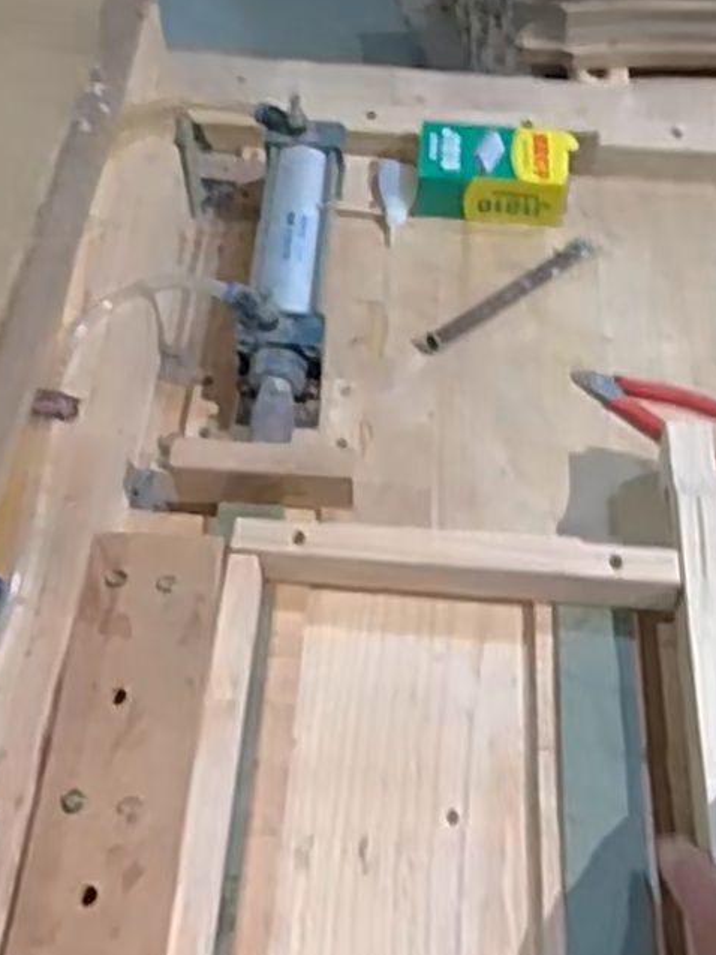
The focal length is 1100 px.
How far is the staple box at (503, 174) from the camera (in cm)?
91.5
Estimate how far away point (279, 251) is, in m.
0.781
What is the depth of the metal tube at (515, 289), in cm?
87.1
